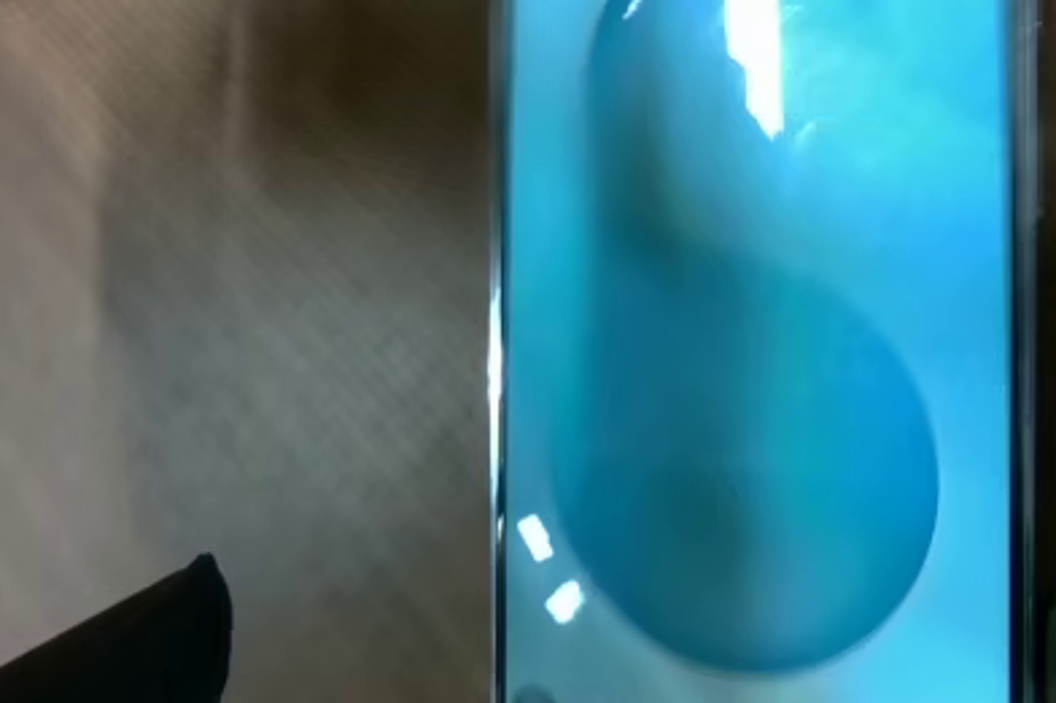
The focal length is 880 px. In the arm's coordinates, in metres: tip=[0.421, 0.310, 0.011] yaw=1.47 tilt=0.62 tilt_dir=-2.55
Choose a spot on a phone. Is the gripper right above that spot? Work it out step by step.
Phone: pixel (761, 348)
Going straight down, the gripper lands at: (683, 580)
Error right in the picture: about 0.010 m
Error up in the picture: about 0.028 m
Picture right, in the arm's axes = (cos(yaw), sin(yaw)) = (cos(1.47), sin(1.47)) = (0.101, 0.995)
Picture up, in the arm's axes = (-sin(yaw), cos(yaw)) = (-0.995, 0.101)
Move = error right * picture right + error up * picture up = 0.010 * (0.101, 0.995) + 0.028 * (-0.995, 0.101) = (-0.027, 0.013) m
Target = tip + move = (0.421, 0.310) + (-0.027, 0.013) = (0.394, 0.323) m
Length of the move = sqrt((-0.027)^2 + 0.013^2) = 0.030 m
Lined up (within 0.02 m)? 0.030 >= 0.02, so no
